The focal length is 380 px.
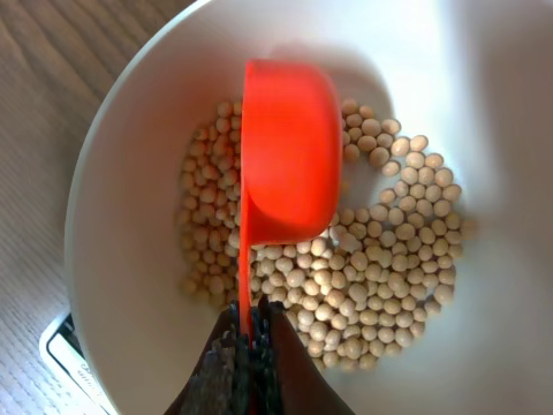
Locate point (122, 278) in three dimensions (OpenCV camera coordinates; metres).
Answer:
(-0.051, 0.024, 0.120)

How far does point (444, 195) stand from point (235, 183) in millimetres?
86

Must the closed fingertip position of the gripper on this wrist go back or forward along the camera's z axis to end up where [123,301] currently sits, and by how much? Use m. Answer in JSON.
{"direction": "forward", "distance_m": 0.025}

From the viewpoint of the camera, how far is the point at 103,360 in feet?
0.35

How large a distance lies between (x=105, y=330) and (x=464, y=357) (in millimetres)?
129

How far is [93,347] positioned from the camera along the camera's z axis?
0.343 feet

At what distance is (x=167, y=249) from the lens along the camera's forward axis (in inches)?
5.73

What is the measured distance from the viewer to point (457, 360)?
0.481 ft

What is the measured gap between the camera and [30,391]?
20.5cm

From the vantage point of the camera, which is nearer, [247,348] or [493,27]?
[247,348]

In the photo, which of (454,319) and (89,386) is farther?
(89,386)

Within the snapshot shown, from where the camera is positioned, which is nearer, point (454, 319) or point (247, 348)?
point (247, 348)

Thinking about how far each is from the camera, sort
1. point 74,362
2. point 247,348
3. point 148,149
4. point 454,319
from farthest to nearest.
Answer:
point 74,362
point 454,319
point 148,149
point 247,348

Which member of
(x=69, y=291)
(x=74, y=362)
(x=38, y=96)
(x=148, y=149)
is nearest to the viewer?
(x=69, y=291)

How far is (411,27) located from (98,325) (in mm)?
137

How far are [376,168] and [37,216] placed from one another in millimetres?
191

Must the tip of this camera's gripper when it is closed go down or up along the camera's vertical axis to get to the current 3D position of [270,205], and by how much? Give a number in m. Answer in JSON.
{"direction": "up", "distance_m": 0.035}

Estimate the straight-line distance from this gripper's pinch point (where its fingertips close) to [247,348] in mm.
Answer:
19

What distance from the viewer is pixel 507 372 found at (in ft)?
0.43

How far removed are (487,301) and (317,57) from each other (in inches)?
4.46

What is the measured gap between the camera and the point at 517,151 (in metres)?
0.14

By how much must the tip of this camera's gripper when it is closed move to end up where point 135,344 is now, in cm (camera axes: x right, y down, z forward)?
(-3.7, 1.0, 2.4)

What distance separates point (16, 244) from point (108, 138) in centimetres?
15.1

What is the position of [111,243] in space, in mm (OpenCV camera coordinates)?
(-53, 12, 116)

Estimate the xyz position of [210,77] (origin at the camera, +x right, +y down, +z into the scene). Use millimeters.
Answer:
(-24, -46, 131)

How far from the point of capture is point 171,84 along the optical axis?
0.393ft

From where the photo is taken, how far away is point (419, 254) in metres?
0.16
